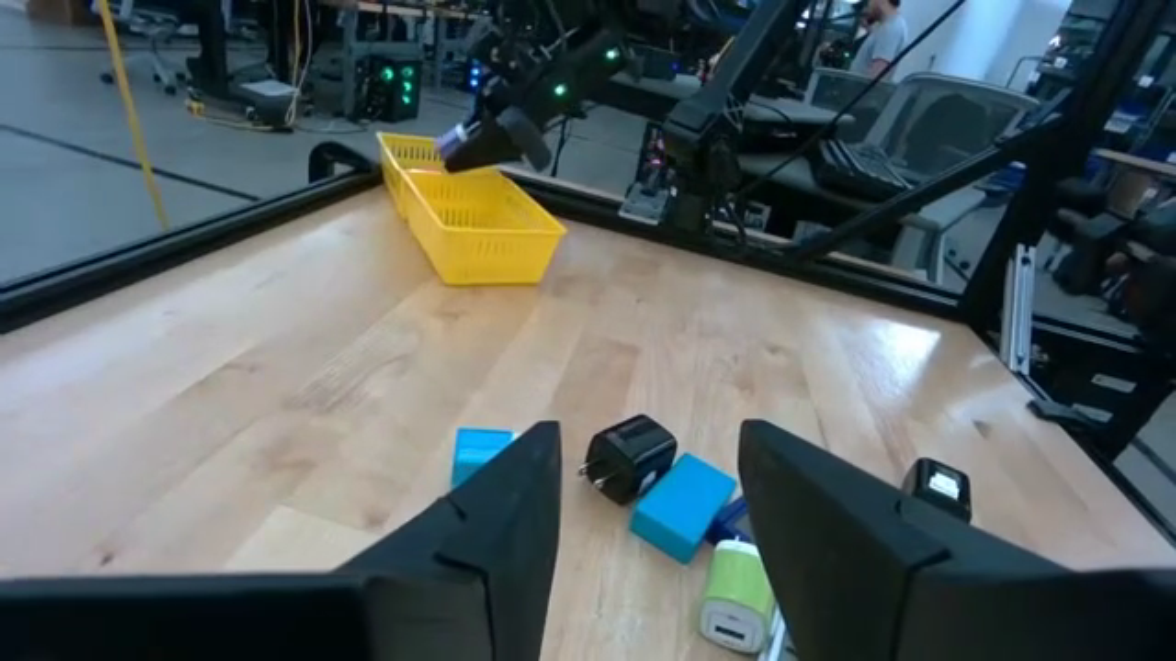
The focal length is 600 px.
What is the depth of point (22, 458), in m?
0.266
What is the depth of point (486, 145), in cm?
57.2
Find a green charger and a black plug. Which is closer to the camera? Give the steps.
Green charger: pixel (737, 608), depth ~ 24.4 cm
Black plug: pixel (634, 447), depth ~ 31.4 cm
Comparison: 24.4 < 31.4
Answer: green charger
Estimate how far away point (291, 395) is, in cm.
34.2
